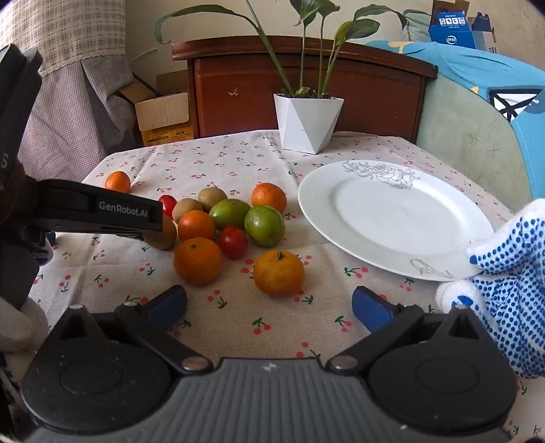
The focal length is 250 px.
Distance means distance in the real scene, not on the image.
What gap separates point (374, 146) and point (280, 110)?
17.3 centimetres

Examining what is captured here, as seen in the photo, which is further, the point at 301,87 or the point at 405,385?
the point at 301,87

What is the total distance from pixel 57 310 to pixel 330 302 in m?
0.192

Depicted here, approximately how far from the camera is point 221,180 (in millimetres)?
280

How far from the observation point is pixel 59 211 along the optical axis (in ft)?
0.281

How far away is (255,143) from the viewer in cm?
39.2

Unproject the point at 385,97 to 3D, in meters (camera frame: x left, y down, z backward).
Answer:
(-0.218, -0.248, -0.397)

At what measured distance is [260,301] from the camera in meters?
0.152

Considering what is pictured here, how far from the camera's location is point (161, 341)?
6.5cm

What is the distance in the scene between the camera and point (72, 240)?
0.617 feet

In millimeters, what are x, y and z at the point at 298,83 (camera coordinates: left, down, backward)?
(-47, -239, -367)

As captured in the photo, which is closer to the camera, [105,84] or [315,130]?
[315,130]

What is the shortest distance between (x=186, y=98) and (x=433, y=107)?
51.2 centimetres

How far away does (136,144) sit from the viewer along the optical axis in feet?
1.695

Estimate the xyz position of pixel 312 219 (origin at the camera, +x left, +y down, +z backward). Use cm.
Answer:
(-3.3, -0.7, -19.3)

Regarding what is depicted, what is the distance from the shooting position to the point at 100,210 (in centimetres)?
10.6

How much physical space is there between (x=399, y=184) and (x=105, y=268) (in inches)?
12.10

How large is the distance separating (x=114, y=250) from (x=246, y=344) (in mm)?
135

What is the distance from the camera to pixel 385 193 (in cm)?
24.9

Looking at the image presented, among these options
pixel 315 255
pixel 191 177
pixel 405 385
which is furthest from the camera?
pixel 191 177

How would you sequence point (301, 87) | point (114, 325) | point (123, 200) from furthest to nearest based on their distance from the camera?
point (301, 87), point (123, 200), point (114, 325)

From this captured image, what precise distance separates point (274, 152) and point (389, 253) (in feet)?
0.772

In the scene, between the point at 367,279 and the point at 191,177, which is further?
the point at 191,177
